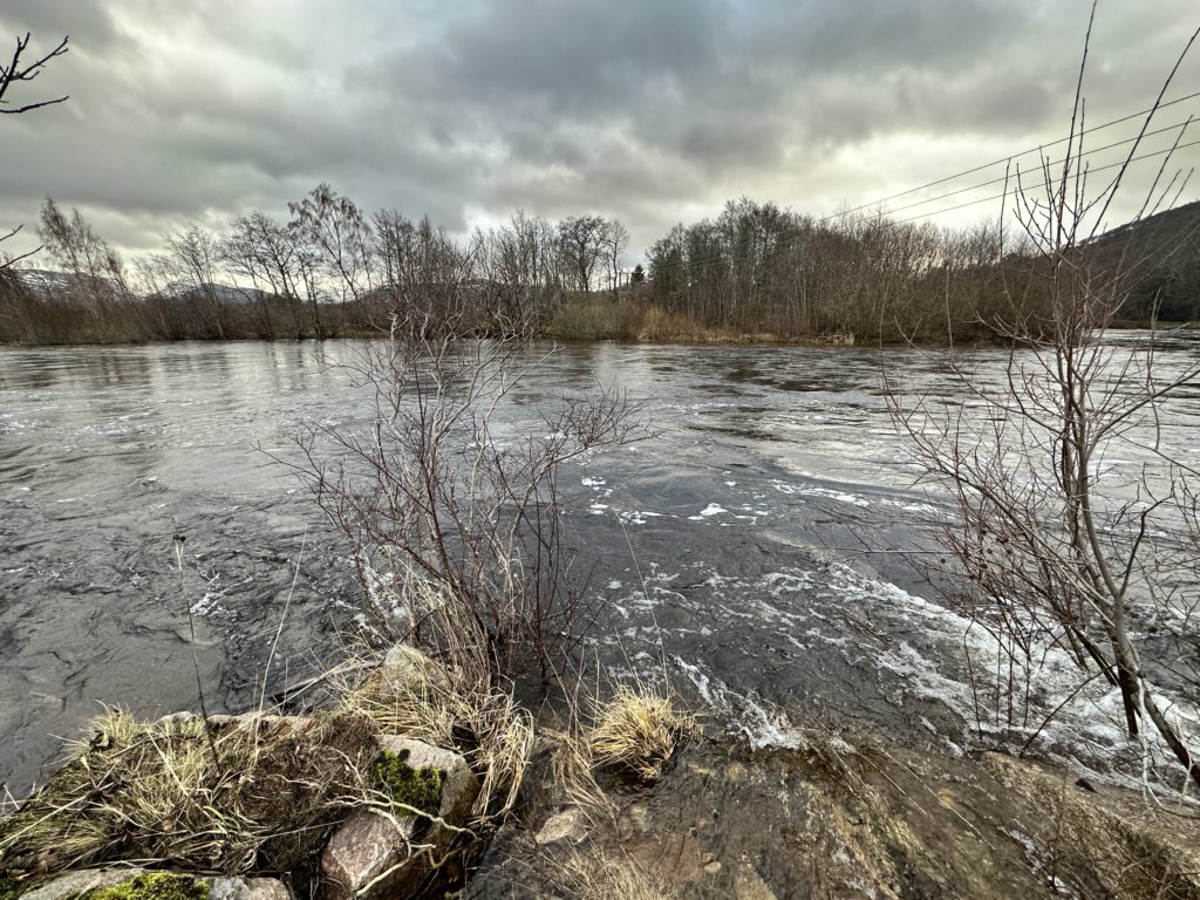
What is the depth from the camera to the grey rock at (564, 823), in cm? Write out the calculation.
Opposite edges: (534, 838), (587, 830)
True size across the view: about 25.4 cm
Size in the image = sqrt((587 - 534)^2 + (838 - 830)^2) = 54 px
Focal length: about 510 px
Distance from the camera = focal length * true size / size in the image = 510 * 25.4 / 54 = 239.9 cm
